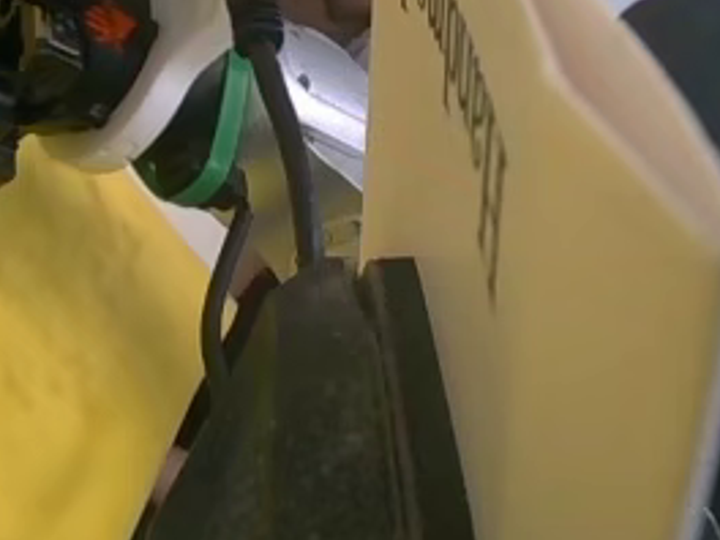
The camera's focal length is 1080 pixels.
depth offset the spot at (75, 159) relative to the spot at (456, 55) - 21.2 cm.
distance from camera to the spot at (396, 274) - 8.0 cm.
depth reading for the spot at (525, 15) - 6.1 cm.
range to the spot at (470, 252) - 6.6 cm.
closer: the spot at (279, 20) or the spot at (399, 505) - The spot at (399, 505).
